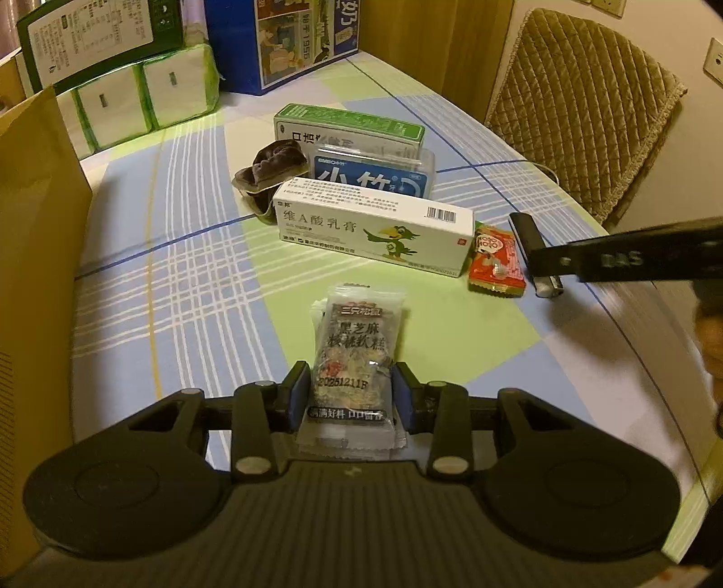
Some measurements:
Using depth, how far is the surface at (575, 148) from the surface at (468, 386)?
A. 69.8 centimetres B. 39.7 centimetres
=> A. 69.8 centimetres
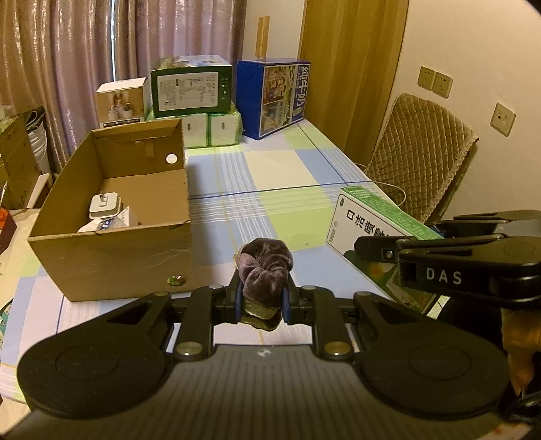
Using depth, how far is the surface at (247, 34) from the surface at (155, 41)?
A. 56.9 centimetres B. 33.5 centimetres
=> A. 56.9 centimetres
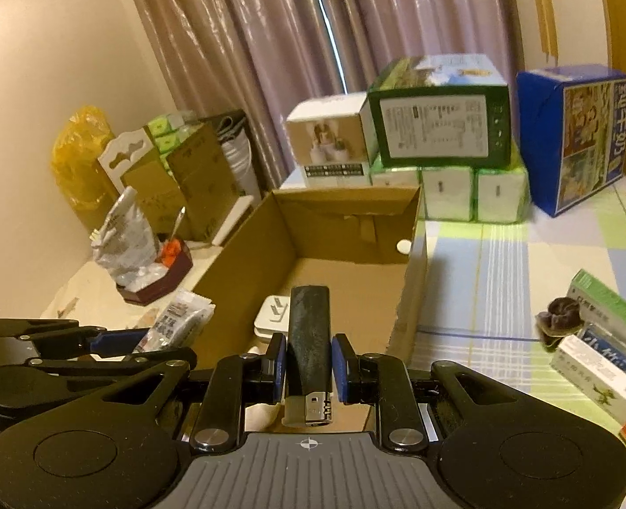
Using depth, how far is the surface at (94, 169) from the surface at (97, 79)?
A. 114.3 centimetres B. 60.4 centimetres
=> B. 60.4 centimetres
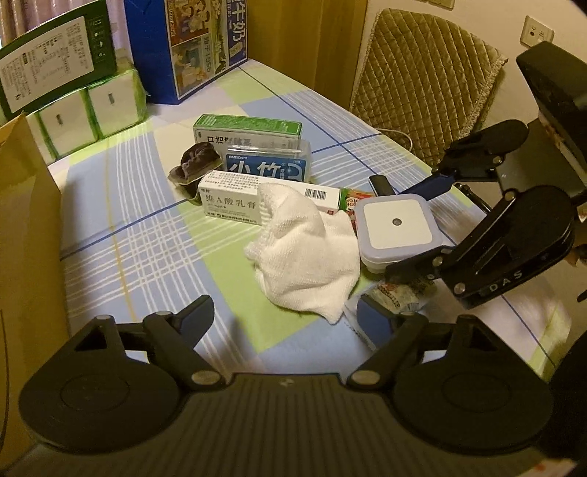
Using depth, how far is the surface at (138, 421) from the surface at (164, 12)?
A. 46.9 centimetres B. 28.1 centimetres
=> A. 46.9 centimetres
